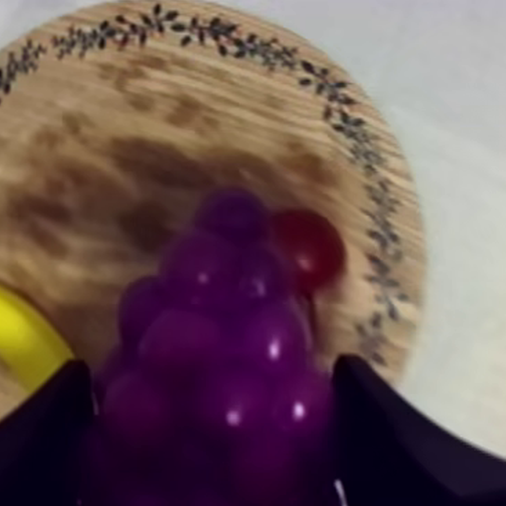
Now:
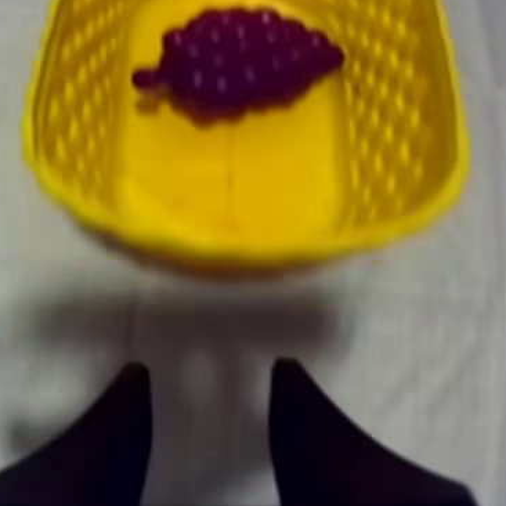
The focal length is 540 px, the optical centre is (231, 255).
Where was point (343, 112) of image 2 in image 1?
out of view
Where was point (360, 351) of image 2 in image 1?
out of view
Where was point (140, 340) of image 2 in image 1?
out of view
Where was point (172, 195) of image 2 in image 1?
out of view
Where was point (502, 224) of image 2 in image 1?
out of view
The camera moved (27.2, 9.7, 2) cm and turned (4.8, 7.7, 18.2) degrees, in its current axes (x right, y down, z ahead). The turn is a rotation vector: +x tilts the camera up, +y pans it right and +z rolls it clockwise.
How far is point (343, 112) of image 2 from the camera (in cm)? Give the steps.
Same point in image 1: out of view, so can't triangulate
Estimated depth ~ 31.0 cm
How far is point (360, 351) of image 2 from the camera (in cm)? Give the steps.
Same point in image 1: out of view, so can't triangulate
Estimated depth ~ 28.8 cm
